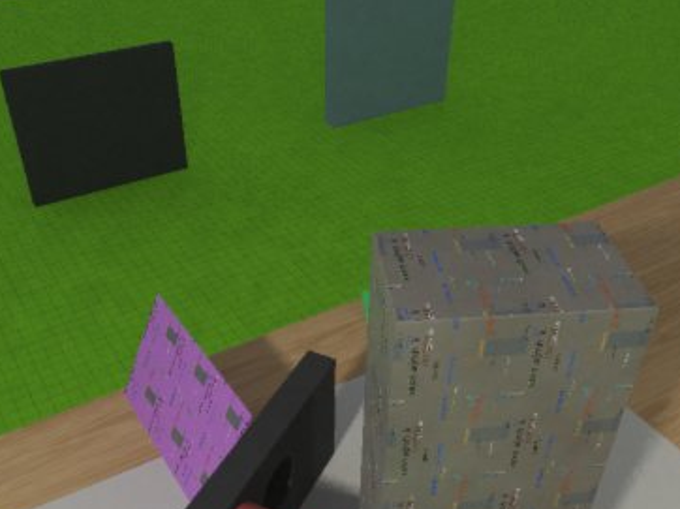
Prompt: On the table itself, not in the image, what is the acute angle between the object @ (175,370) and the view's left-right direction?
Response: 57°

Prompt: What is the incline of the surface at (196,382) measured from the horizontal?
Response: 64°

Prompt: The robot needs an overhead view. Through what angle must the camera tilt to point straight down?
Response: 56°

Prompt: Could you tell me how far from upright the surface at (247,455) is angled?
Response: 90°

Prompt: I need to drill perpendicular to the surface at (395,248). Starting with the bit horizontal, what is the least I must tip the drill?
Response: 90°

